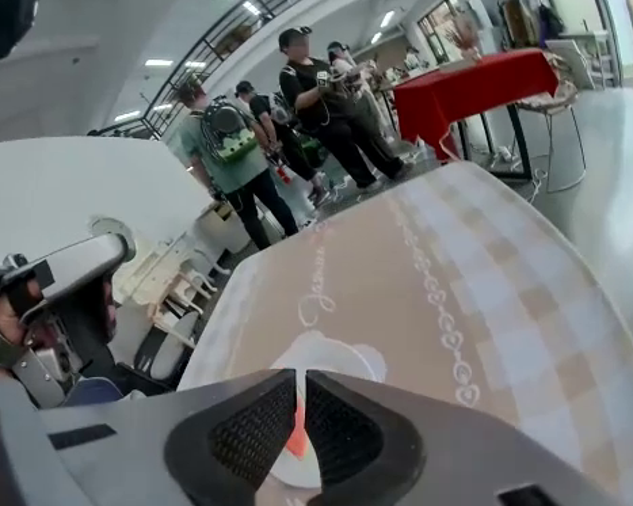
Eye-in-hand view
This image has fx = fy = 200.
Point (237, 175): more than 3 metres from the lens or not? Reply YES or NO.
NO

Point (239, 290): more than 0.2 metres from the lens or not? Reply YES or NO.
YES

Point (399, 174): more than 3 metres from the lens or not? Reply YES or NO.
NO

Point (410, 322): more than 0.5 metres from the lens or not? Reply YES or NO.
NO

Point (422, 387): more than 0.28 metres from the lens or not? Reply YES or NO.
NO

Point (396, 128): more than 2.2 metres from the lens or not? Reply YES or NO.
YES

